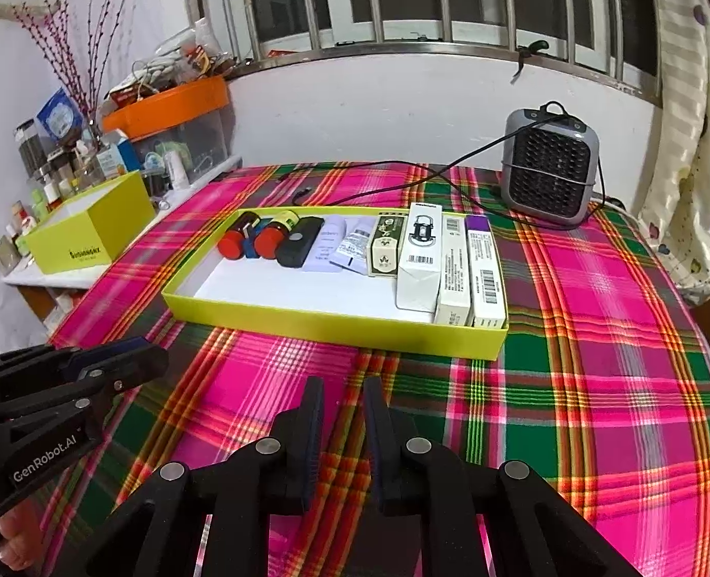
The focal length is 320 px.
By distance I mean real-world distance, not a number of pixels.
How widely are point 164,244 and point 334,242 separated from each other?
0.865 feet

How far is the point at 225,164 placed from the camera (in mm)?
669

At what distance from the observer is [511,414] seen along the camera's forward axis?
0.174m

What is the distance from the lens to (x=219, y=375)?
21.9cm

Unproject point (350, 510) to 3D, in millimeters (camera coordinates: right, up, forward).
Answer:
(-2, -121, 142)

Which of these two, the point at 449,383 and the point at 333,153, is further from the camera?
the point at 333,153

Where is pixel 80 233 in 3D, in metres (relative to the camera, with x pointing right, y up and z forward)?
(-0.419, 0.091, 0.345)

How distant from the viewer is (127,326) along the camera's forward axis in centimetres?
27.2

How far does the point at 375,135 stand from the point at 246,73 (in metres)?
0.346

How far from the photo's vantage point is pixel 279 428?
8.5 cm

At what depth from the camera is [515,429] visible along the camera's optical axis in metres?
0.166

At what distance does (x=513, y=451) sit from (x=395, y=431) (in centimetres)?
12.4

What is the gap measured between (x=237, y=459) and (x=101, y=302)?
382 mm

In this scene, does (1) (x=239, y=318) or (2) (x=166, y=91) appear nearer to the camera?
(1) (x=239, y=318)

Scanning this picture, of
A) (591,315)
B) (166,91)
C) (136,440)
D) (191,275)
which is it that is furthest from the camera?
(166,91)

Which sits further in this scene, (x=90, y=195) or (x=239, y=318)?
(x=90, y=195)

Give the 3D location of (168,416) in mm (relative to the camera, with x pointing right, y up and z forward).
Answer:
(-139, -94, 192)

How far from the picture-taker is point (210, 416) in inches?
7.59

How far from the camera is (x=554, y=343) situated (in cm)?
20.9

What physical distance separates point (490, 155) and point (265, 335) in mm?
626

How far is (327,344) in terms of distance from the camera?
9.24 inches

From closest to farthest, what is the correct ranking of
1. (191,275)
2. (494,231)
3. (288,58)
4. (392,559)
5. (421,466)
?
(421,466), (392,559), (191,275), (494,231), (288,58)

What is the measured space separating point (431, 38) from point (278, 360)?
700 millimetres
